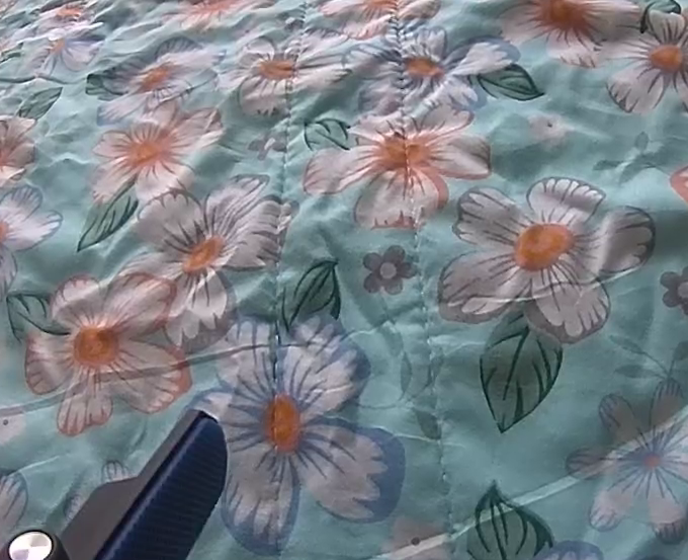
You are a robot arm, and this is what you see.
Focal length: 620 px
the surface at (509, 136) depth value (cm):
23.6
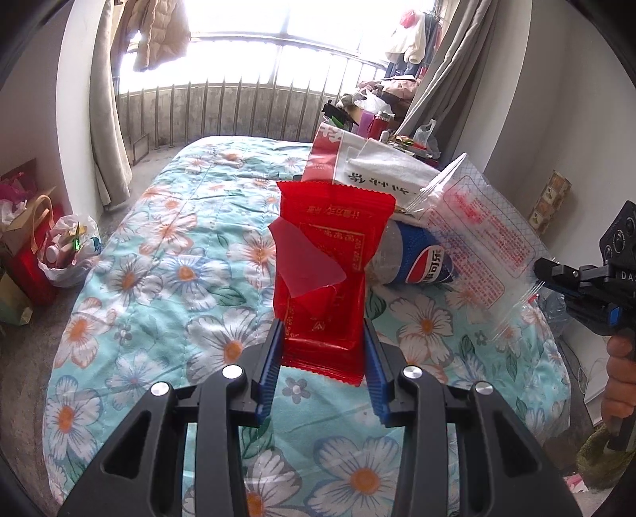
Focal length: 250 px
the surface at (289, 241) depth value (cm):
12.2
